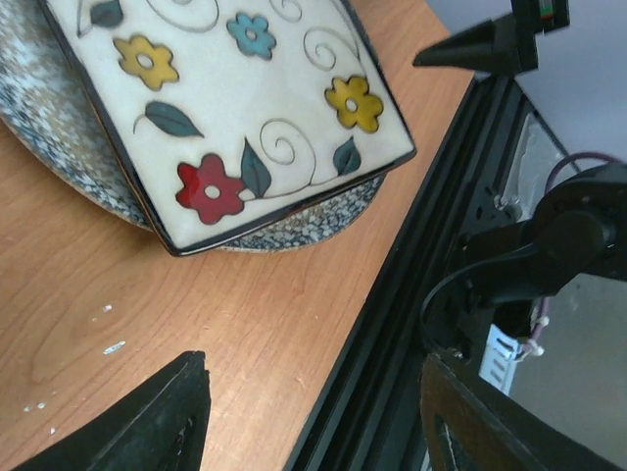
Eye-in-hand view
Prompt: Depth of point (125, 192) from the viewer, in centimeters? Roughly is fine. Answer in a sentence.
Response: Point (125, 192) is at a depth of 19 centimeters.

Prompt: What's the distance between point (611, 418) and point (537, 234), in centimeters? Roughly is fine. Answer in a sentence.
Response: Measured point to point, point (611, 418) and point (537, 234) are 32 centimeters apart.

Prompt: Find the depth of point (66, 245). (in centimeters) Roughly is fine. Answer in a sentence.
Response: From the viewpoint of this photo, point (66, 245) is 19 centimeters away.

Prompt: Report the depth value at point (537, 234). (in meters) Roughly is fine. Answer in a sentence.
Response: In this image, the depth of point (537, 234) is roughly 0.26 meters.

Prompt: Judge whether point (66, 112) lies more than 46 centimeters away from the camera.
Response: no

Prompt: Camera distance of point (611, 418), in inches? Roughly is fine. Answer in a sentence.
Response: Along the camera's viewing axis, point (611, 418) is 17 inches out.

